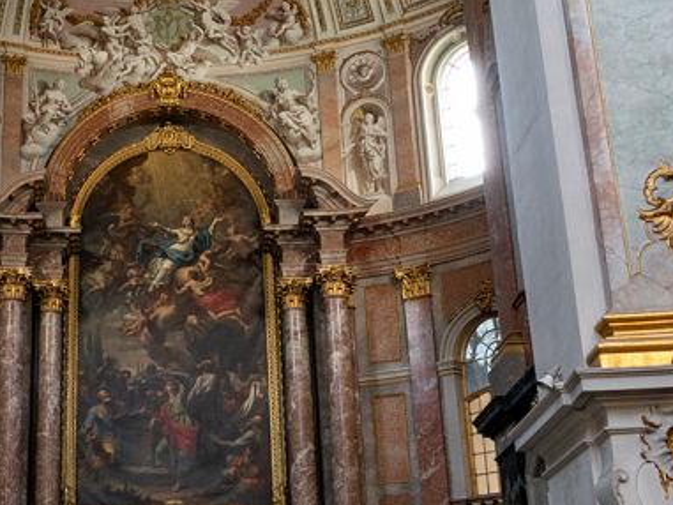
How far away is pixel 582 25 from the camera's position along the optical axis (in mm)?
9862

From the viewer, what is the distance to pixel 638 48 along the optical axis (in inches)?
384

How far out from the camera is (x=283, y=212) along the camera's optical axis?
22557mm

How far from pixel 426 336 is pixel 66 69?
311 inches

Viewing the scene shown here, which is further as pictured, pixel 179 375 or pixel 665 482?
pixel 179 375

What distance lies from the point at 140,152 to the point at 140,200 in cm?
84

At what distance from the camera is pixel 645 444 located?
28.2 ft

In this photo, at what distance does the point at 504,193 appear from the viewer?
47.7ft

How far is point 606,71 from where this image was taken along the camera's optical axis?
9.71m

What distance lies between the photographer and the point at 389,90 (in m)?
23.2

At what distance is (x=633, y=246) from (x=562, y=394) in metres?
1.15

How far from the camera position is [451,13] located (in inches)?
888

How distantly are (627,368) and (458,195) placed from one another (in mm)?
13336

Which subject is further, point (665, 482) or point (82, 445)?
point (82, 445)

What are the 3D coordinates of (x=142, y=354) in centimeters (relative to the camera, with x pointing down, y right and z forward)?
(174, -331, 2217)

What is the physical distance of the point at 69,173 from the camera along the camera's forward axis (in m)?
22.2

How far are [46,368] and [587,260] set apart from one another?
13717 mm

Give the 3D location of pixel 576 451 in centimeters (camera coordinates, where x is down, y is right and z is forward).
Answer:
(131, 155, 905)

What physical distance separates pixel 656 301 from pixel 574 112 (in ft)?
4.94

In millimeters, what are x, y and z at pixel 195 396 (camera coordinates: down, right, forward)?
(2422, -2376, 21975)

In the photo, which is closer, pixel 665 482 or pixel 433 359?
pixel 665 482
